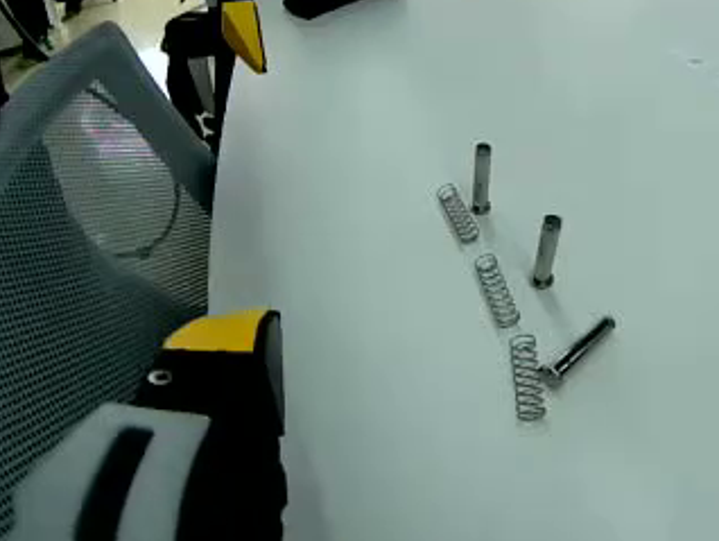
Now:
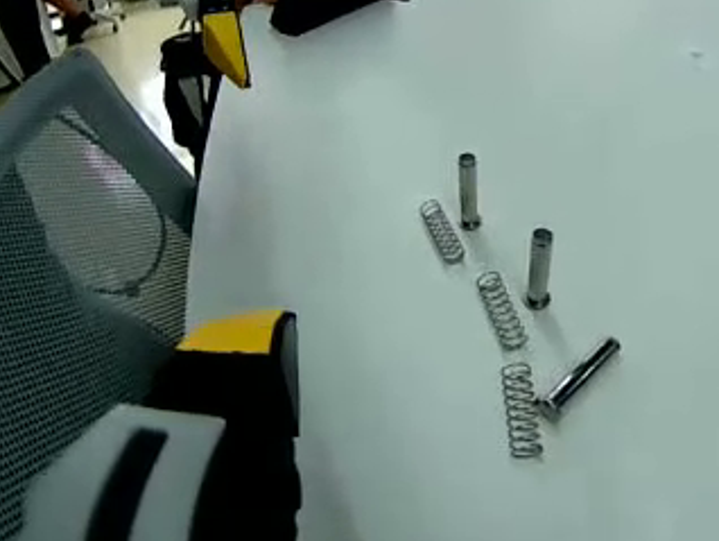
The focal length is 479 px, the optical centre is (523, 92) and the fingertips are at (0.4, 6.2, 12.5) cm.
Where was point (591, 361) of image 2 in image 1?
[588, 337]
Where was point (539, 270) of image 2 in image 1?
[546, 253]
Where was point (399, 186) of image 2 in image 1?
[413, 171]
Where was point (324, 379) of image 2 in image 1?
[337, 351]
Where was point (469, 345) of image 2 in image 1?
[478, 318]
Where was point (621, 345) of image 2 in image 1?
[616, 324]
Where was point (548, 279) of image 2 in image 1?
[553, 261]
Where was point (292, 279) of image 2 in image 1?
[309, 255]
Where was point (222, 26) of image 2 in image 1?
[240, 13]
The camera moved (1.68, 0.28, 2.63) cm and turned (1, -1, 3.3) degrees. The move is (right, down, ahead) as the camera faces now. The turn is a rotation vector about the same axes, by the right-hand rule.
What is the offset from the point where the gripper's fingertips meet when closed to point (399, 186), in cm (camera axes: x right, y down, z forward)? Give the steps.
Same point in image 1: (413, 171)
Lens distortion: too large to triangulate
Depth ≈ 36.0 cm
Right of the camera ≈ -9.7 cm
Down from the camera ≈ 7.4 cm
From the fingertips = (right, down, depth) - fingertips = (-9.7, 7.4, 36.0) - (0.4, 6.2, 12.5) = (-10.1, 1.2, 23.5) cm
Between the fingers? no
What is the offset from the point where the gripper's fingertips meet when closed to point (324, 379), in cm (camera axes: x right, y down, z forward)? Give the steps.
Same point in image 1: (337, 351)
Lens distortion: too large to triangulate
Depth ≈ 21.0 cm
Right of the camera ≈ -10.8 cm
Down from the camera ≈ 15.6 cm
From the fingertips = (right, down, depth) - fingertips = (-10.8, 15.6, 21.0) - (0.4, 6.2, 12.5) = (-11.2, 9.4, 8.5) cm
Between the fingers? no
